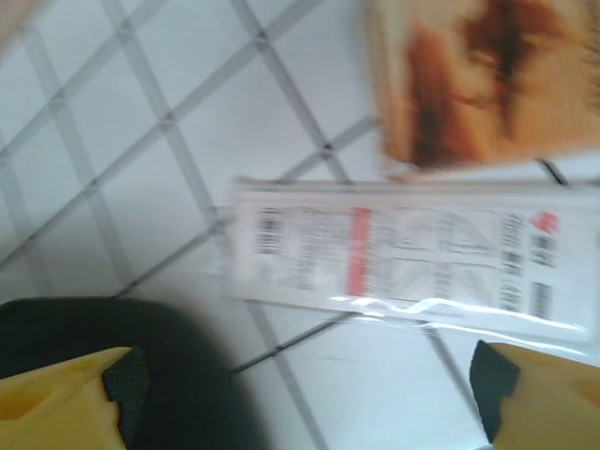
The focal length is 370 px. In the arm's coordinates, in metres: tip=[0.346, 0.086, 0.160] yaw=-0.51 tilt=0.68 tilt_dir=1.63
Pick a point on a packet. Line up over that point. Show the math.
Packet: at (412, 259)
Going straight down, the gripper lands at: (400, 306)
Gap right in the image ≈ 0.009 m
Gap up in the image ≈ 0.028 m
Image right, in the arm's axes = (cos(yaw), sin(yaw)) = (cos(-0.51), sin(-0.51)) = (0.873, -0.488)
Image up, in the arm's axes = (-sin(yaw), cos(yaw)) = (0.488, 0.873)
Move = gap right · image right + gap up · image up = 0.009 · (0.873, -0.488) + 0.028 · (0.488, 0.873) = (0.022, 0.020) m
Goal = tip + move = (0.346, 0.086) + (0.022, 0.020) = (0.368, 0.106) m
Length of the move = √(0.022² + 0.020²) = 0.030 m
Already lined up (within 0.02 m)? 0.030 ≥ 0.02, so no
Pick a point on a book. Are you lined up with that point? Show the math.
Book: at (487, 84)
Going straight down, the gripper lands at: (400, 306)
Gap right in the image ≈ 0.053 m
Gap up in the image ≈ 0.118 m
Image right, in the arm's axes = (cos(yaw), sin(yaw)) = (cos(-0.51), sin(-0.51)) = (0.873, -0.488)
Image up, in the arm's axes = (-sin(yaw), cos(yaw)) = (0.488, 0.873)
Move = gap right · image right + gap up · image up = 0.053 · (0.873, -0.488) + 0.118 · (0.488, 0.873) = (0.104, 0.077) m
Goal = tip + move = (0.346, 0.086) + (0.104, 0.077) = (0.450, 0.163) m
Length of the move = √(0.104² + 0.077²) = 0.129 m
Lined up (within 0.02 m)? 0.129 ≥ 0.02, so no
